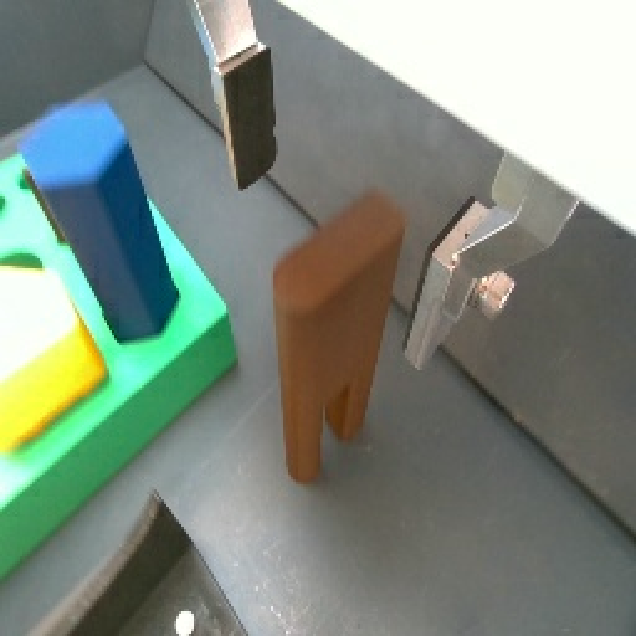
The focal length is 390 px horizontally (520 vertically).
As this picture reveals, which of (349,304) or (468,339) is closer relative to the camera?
(349,304)

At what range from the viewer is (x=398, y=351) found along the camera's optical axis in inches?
12.41

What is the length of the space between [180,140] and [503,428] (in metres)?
0.389

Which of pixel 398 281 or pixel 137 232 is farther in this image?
pixel 398 281

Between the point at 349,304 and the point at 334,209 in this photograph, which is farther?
the point at 334,209

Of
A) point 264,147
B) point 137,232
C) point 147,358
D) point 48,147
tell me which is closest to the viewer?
point 264,147

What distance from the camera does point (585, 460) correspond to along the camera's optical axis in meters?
0.260

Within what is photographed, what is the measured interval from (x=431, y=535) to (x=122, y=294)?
225mm

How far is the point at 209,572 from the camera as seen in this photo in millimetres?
239

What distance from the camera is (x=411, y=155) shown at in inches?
12.49

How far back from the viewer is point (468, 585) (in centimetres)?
24.0

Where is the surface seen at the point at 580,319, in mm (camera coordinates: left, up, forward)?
(-182, -1, 259)

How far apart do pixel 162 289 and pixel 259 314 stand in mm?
95

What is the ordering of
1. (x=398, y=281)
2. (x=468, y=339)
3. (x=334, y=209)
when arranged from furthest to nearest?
(x=334, y=209)
(x=398, y=281)
(x=468, y=339)

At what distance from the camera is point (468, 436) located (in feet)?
0.932

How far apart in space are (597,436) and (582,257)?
0.090 m

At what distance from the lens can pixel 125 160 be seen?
0.642 ft

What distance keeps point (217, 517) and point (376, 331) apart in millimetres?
144

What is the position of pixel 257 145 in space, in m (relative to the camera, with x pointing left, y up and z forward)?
(0.022, 0.053, 0.157)

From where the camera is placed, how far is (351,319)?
0.175m

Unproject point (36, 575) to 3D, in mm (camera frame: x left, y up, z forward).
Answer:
(171, -120, 239)

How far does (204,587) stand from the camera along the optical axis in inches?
9.12

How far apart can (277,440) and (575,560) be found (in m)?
0.204
